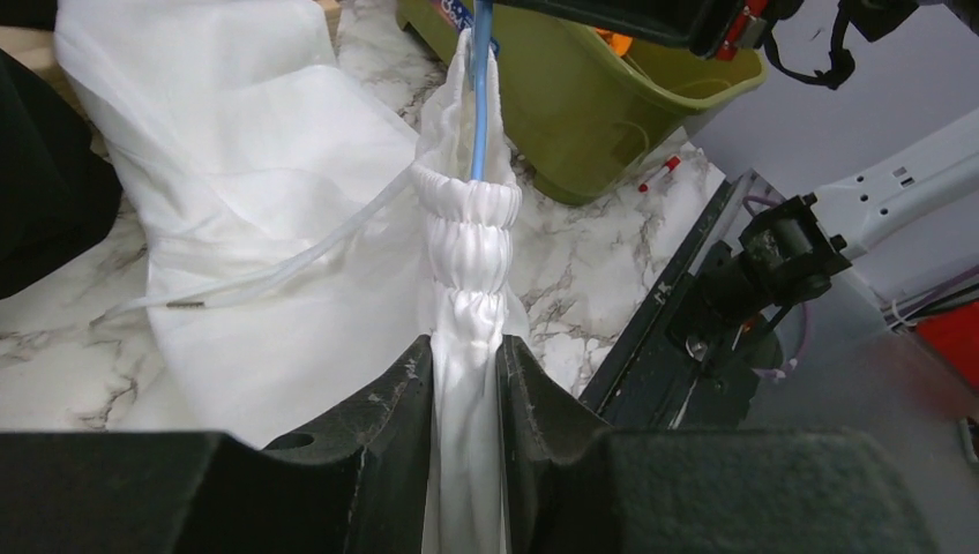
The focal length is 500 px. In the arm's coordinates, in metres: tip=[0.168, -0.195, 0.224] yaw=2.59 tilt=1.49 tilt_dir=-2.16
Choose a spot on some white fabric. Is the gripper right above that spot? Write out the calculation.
White fabric: pixel (470, 207)
Going straight down, the gripper lands at: (469, 346)
Gap right in the picture ≈ -0.012 m
Gap up in the picture ≈ 0.025 m
Picture right, in the arm's axes = (cos(yaw), sin(yaw)) = (cos(2.59), sin(2.59)) = (-0.852, 0.524)
Picture up, in the arm's axes = (-sin(yaw), cos(yaw)) = (-0.524, -0.852)
Move = gap right * picture right + gap up * picture up = -0.012 * (-0.852, 0.524) + 0.025 * (-0.524, -0.852) = (-0.003, -0.028) m
Goal = tip + move = (0.168, -0.195) + (-0.003, -0.028) = (0.165, -0.223) m
Distance to move = sqrt((-0.003)^2 + (-0.028)^2) = 0.028 m
Lined up (within 0.02 m)? 0.028 >= 0.02, so no
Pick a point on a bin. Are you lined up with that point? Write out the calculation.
Bin: pixel (596, 104)
Going straight down, the gripper lands at: (469, 346)
Gap right in the picture ≈ 0.141 m
Gap up in the picture ≈ 0.298 m
Picture right, in the arm's axes = (cos(yaw), sin(yaw)) = (cos(2.59), sin(2.59)) = (-0.852, 0.524)
Picture up, in the arm's axes = (-sin(yaw), cos(yaw)) = (-0.524, -0.852)
Move = gap right * picture right + gap up * picture up = 0.141 * (-0.852, 0.524) + 0.298 * (-0.524, -0.852) = (-0.276, -0.180) m
Goal = tip + move = (0.168, -0.195) + (-0.276, -0.180) = (-0.108, -0.375) m
Distance to move = sqrt((-0.276)^2 + (-0.180)^2) = 0.330 m
Lined up (within 0.02 m)? 0.330 >= 0.02, so no
